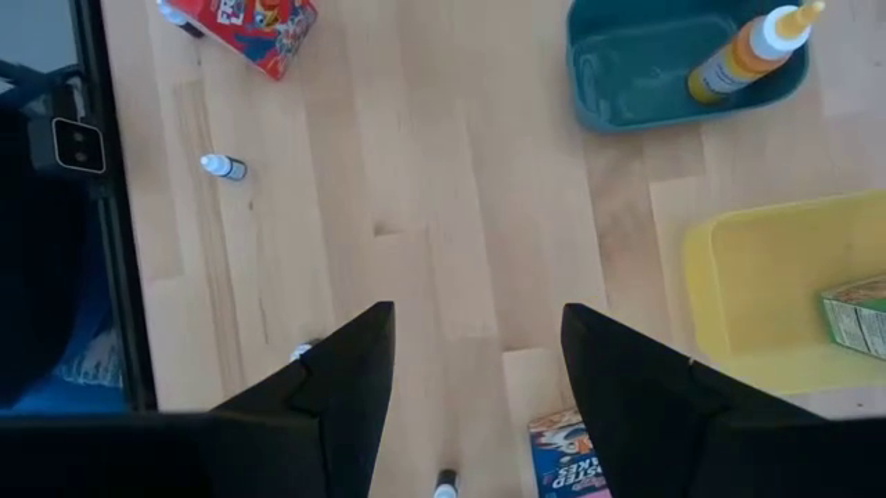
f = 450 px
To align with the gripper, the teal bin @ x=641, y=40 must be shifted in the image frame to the left.
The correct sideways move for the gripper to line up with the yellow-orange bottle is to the right.
